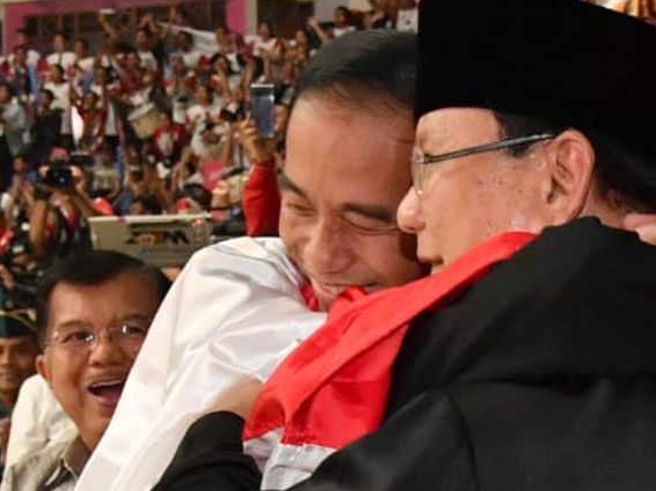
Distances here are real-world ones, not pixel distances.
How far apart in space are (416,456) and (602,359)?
14 cm

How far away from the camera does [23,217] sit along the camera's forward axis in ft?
43.1

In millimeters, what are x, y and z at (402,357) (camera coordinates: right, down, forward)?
(54, 80, 1019)

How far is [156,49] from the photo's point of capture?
16.7m

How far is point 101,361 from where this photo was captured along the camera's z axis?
2.24 m

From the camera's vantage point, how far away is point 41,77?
16424mm

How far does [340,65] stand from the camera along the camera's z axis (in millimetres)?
1487

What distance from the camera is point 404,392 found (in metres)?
1.02

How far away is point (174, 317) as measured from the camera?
142cm

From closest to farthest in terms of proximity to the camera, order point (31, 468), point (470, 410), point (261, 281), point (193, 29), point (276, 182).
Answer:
1. point (470, 410)
2. point (261, 281)
3. point (31, 468)
4. point (276, 182)
5. point (193, 29)

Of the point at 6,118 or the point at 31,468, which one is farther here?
the point at 6,118

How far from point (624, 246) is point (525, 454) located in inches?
6.4

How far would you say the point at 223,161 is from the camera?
1247 cm

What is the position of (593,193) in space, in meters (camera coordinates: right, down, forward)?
(0.21, -0.04, 1.14)

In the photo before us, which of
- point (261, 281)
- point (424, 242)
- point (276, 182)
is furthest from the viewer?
point (276, 182)

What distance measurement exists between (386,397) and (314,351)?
71 millimetres

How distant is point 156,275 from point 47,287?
0.19 metres

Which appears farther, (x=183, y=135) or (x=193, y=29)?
(x=193, y=29)

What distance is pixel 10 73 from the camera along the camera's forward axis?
16746 millimetres

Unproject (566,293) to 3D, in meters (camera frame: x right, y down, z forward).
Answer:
(0.16, 0.03, 0.95)

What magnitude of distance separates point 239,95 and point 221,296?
1283 cm

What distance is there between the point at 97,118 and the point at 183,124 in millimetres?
1159
